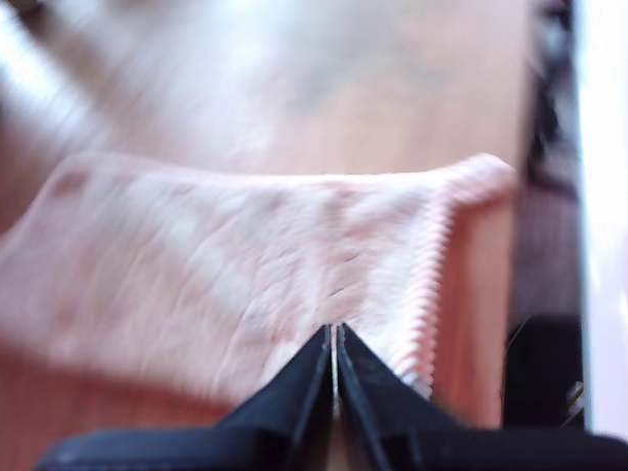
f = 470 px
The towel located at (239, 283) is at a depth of 26 centimeters.
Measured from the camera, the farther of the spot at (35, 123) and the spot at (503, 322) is the spot at (35, 123).
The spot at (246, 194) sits 29 centimeters from the camera.
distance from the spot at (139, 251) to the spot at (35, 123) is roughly 21 centimeters
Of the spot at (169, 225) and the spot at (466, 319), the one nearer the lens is the spot at (466, 319).
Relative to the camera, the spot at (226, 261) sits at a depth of 26 centimeters.
